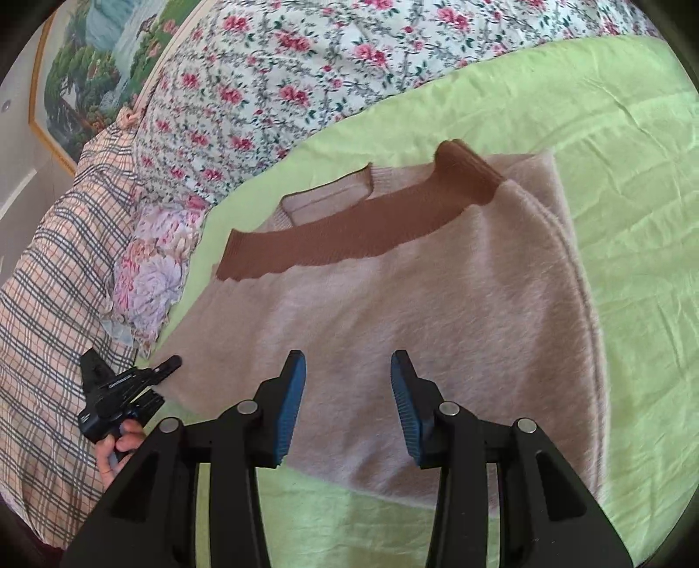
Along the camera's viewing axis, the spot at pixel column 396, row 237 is 23.2 cm out.
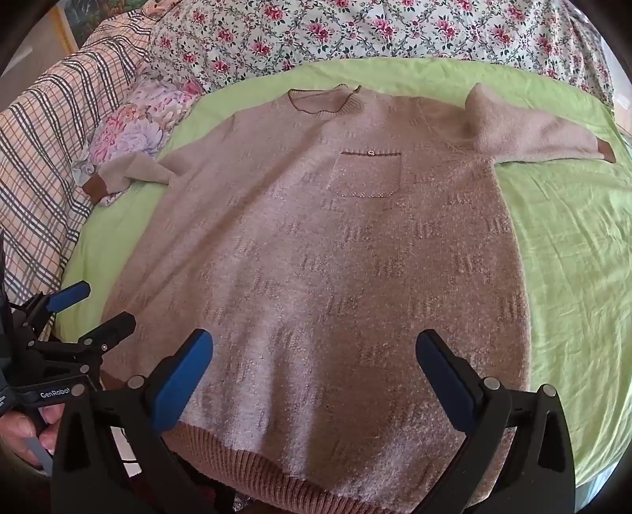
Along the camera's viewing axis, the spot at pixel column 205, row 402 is 14.1 cm out.
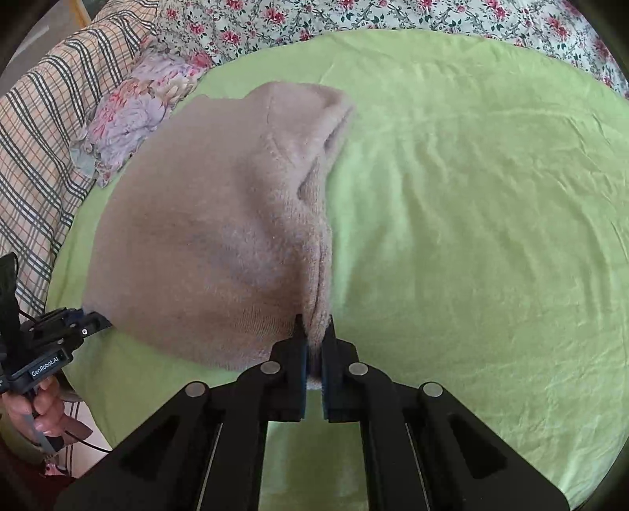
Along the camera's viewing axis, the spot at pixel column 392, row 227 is 15.1 cm out.
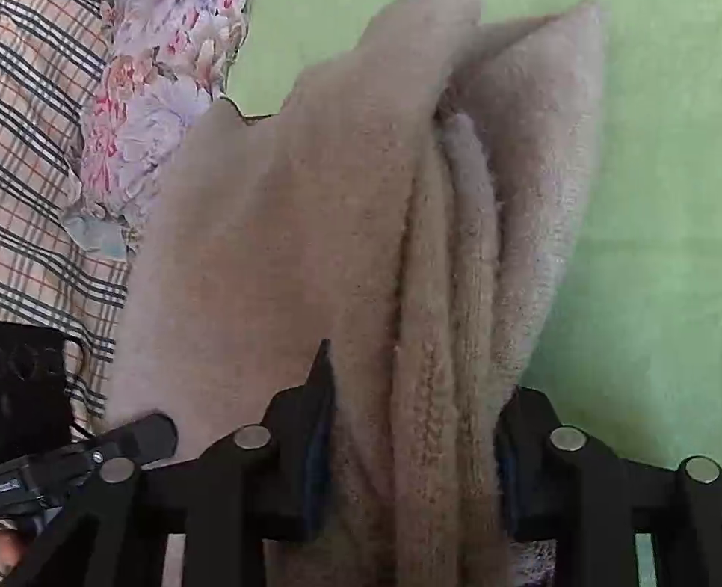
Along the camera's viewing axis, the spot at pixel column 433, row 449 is 7.2 cm out.
